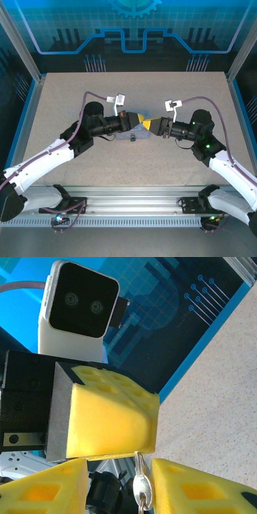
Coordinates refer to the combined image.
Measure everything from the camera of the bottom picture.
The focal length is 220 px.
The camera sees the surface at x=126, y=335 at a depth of 74.5 cm.
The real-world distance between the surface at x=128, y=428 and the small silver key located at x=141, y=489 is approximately 2.6 cm.
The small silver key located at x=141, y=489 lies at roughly 9.1 cm from the camera.
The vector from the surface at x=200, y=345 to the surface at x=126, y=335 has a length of 25.8 cm.
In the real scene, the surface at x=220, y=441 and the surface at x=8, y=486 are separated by 46.6 cm, point to point.
